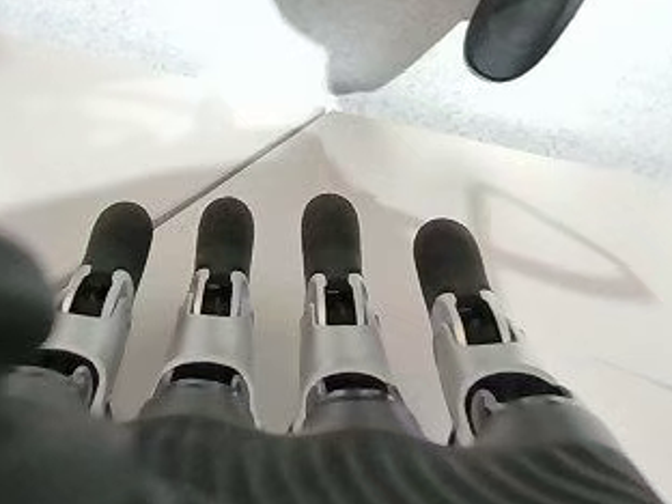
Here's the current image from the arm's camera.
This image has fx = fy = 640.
**Camera distance of the spot at pixel column 412, row 1, in cm? Round it.**
50

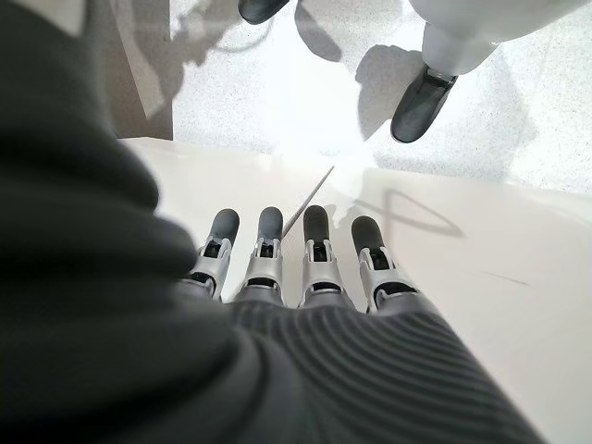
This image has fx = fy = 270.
**Camera distance of the spot at pixel column 377, row 45, in cm? Round it.**
45

